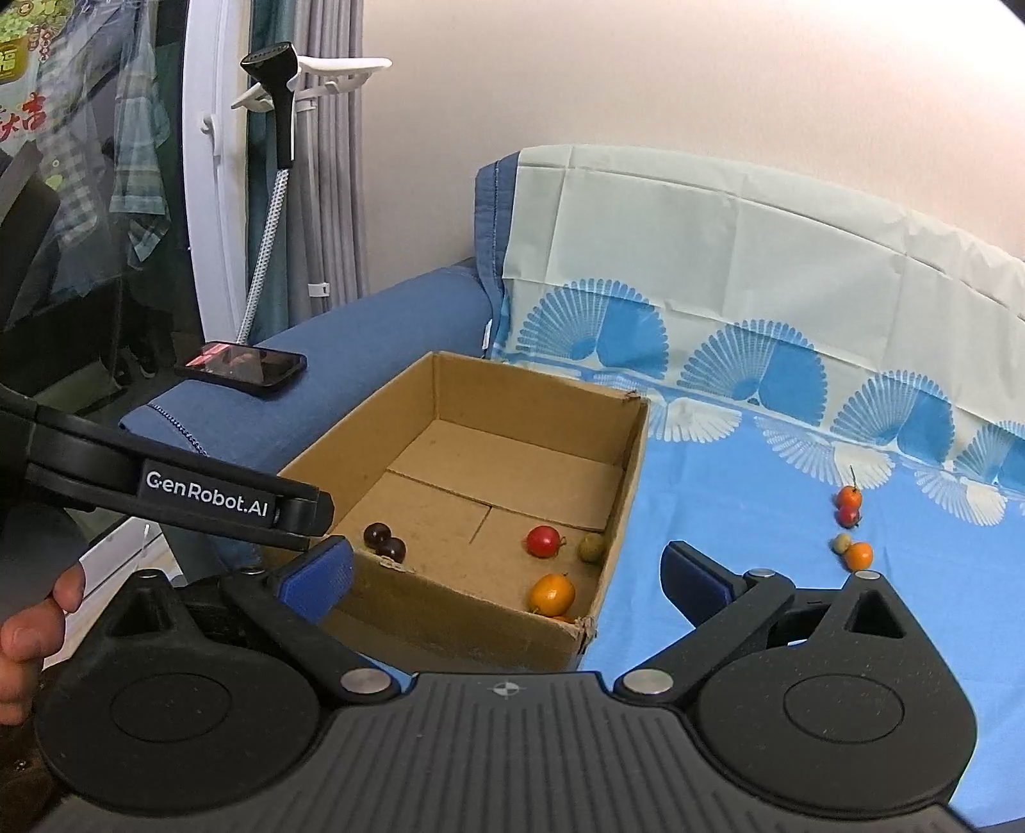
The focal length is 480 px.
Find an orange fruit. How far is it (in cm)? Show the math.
Pixel: (553, 594)
Edge pixels: (528, 595), (574, 595)
Span in the image = 574 − 528 = 46 px
Actual span ≈ 3.8 cm
Distance from the camera = focal length × actual span ÷ span in the image = 480 × 3.8 ÷ 46 = 39.7 cm
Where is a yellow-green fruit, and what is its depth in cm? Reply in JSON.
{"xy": [592, 544], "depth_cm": 44.5}
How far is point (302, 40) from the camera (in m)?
0.72
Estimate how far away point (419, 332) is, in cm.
66.4
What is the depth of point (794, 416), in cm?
72.0
